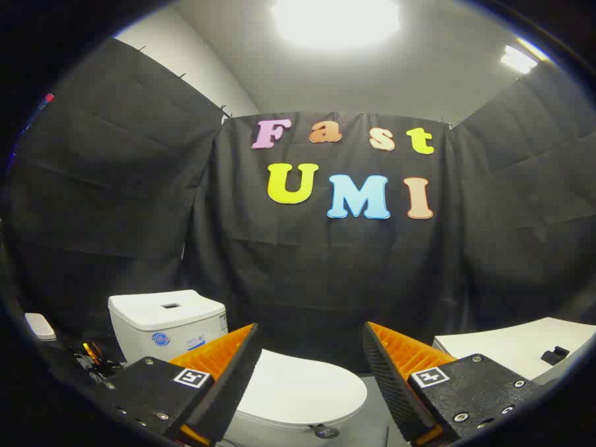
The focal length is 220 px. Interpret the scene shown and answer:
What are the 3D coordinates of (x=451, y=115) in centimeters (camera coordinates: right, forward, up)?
(157.7, 157.9, 137.2)

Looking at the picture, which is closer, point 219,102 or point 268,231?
point 268,231

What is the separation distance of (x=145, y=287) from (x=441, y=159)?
81.35 inches

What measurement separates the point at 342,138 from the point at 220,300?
1.422 m

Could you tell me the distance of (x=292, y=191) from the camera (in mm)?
1286

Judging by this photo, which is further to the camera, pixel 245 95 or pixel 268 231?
pixel 245 95

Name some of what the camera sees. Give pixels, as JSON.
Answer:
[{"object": "white toilet", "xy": [279, 411]}]

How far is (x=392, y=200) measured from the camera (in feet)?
3.864

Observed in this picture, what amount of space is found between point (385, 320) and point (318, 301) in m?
0.420

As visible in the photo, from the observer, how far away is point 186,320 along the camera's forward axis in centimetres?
48.9

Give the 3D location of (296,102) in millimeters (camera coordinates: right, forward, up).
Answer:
(-49, 2108, 1586)

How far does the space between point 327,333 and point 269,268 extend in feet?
1.827

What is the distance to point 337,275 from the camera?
1.145 metres

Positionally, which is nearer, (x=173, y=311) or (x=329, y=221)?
(x=173, y=311)

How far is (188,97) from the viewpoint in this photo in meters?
1.157

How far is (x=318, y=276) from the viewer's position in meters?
1.159

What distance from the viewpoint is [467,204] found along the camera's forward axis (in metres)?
0.985

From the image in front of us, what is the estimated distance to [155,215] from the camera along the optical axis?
42.95 inches
